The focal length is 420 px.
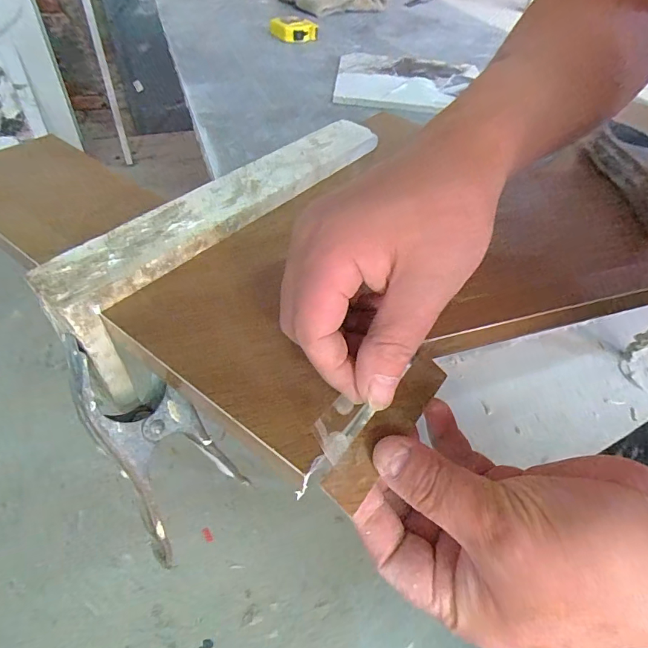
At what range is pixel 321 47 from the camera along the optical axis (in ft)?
2.100

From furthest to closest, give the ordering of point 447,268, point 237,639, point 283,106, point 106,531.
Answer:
point 106,531
point 237,639
point 283,106
point 447,268

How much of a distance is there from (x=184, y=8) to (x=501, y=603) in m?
0.937

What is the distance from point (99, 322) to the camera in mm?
239

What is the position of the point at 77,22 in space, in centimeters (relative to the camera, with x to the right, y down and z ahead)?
(-101.5, -124.2, 173.3)

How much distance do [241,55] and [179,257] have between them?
46.8 centimetres

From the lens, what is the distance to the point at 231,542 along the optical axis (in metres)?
0.881

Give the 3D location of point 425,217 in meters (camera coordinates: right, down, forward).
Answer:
(0.042, -0.044, 0.173)

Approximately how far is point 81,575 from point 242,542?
0.306 meters

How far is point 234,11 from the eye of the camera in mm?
752

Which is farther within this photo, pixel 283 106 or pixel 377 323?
pixel 283 106

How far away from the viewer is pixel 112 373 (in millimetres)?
269

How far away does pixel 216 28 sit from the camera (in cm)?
67.7

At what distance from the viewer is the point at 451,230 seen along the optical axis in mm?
174

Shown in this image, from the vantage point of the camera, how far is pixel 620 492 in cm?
15.8

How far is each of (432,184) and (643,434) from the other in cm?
60.1

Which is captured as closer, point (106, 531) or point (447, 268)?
point (447, 268)

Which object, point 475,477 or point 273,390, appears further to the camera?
point 273,390

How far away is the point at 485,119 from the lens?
189 millimetres

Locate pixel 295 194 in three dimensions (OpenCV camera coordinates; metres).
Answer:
(-0.022, -0.102, 0.332)

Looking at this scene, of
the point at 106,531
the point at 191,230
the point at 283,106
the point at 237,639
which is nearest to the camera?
the point at 191,230

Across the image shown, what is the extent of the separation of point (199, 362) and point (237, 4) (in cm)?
84.6

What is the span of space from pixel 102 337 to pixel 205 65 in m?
0.474
